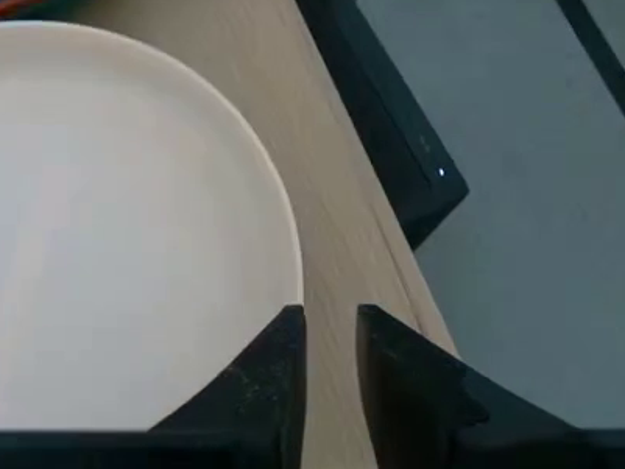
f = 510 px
the spot at [209, 393] distance from viewpoint ... 7 cm
distance the spot at [257, 398] to the spot at [589, 144] ... 142 cm
the spot at [589, 144] depth from viewpoint ... 128 cm
the spot at [552, 108] depth (from camera) ... 130 cm
